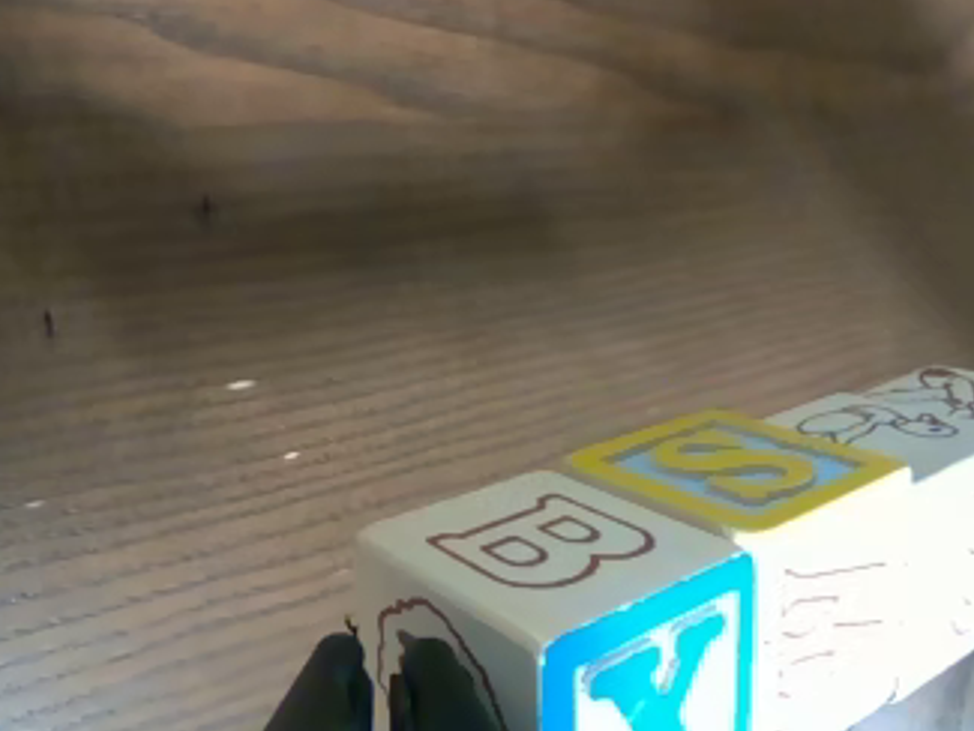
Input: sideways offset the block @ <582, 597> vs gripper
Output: 0.7 inches right
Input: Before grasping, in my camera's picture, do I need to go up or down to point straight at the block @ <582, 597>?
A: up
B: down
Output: A: up
